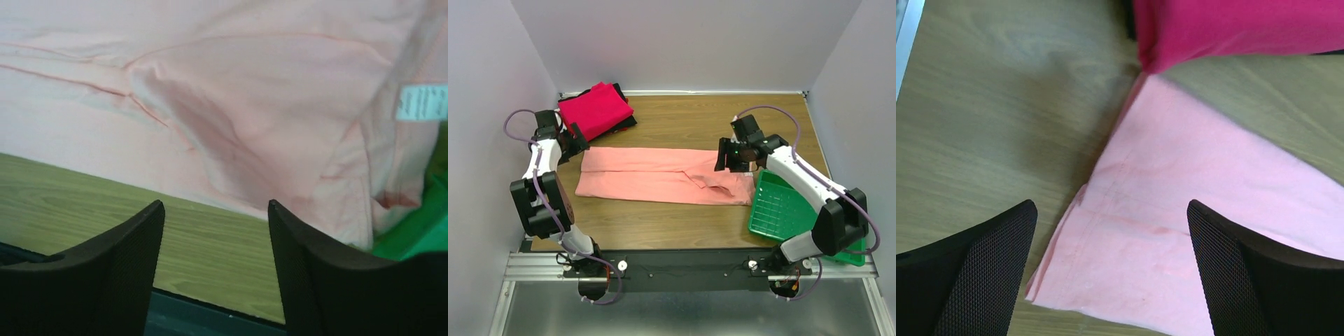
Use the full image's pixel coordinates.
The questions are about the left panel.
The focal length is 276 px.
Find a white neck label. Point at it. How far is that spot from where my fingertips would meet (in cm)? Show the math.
Where the fingertips would meet: at (215, 206), depth ≈ 14.9 cm
White neck label: at (422, 103), depth ≈ 19.9 cm
Forward = object depth − fingertip depth = 19.9 − 14.9 = 5.0 cm
Right of the fingertips ≈ 15.0 cm
Down from the fingertips ≈ -6.8 cm
Total distance = √(forward² + right² + down²) = √(5.0² + 15.0² + (-6.8)²) = 17.2 cm
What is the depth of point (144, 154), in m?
0.294
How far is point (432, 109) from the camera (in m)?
0.198
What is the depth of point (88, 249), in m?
0.084
